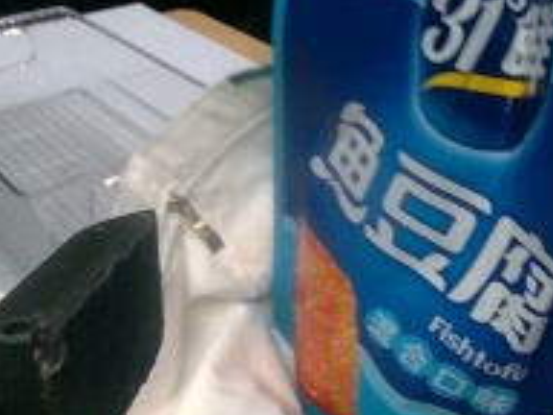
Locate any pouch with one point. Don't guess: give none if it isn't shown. 496,208
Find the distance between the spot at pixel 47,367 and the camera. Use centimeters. 6.6
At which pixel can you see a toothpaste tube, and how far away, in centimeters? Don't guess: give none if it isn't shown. none
